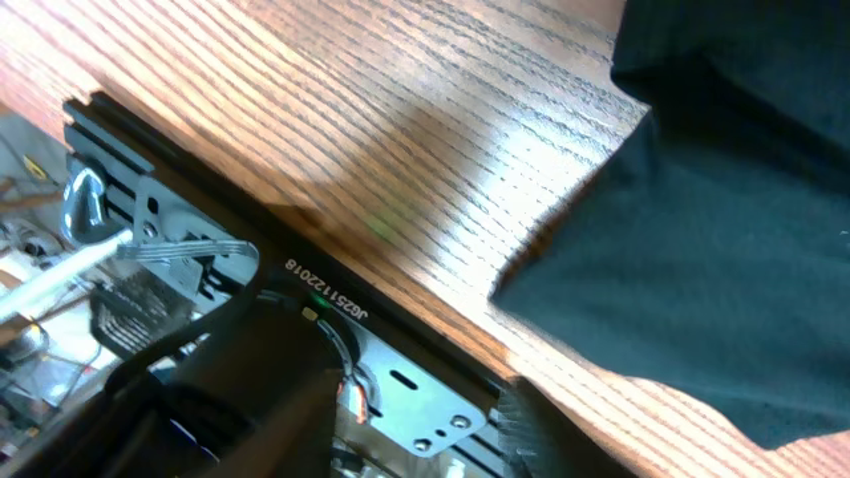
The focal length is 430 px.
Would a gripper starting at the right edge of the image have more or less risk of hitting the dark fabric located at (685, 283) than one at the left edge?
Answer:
more
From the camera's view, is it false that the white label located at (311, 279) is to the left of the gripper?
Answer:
no
